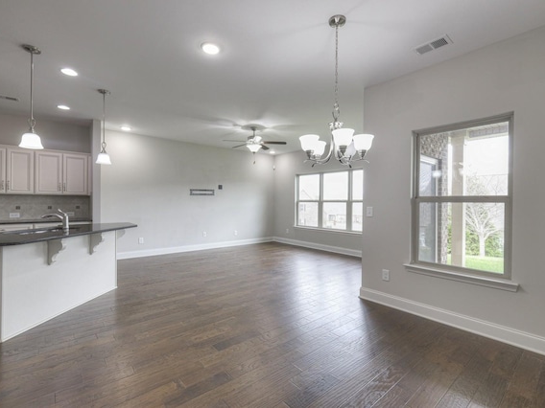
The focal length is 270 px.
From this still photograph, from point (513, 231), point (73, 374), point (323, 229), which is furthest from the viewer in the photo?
point (323, 229)

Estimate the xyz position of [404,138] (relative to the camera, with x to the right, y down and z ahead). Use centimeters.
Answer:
(161, -80, 323)

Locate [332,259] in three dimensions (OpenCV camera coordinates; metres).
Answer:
(1.41, 1.29, 6.22)

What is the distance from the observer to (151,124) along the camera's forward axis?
5410 mm

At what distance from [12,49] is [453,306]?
5.38 m

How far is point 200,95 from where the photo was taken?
395 centimetres

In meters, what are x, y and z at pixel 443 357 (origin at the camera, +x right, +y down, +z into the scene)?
(1.48, 1.33, 2.27)

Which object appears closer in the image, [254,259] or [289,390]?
[289,390]

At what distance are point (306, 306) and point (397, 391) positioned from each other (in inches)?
63.3

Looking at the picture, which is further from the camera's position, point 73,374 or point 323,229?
point 323,229

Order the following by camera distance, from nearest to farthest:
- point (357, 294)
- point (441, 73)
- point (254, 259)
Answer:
1. point (441, 73)
2. point (357, 294)
3. point (254, 259)

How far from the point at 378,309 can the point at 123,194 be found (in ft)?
18.5

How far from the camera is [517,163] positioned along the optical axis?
2.46 metres

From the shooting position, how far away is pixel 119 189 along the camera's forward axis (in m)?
6.01

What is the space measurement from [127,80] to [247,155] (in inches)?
190

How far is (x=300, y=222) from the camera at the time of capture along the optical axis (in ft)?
27.1

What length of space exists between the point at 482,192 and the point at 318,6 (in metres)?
2.44

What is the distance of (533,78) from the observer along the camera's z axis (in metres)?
2.37

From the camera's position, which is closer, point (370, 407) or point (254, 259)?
point (370, 407)

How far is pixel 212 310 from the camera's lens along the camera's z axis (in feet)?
10.7

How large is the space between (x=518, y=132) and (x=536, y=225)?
87 cm

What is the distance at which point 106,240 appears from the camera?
3.88 metres

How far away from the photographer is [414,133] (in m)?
3.18
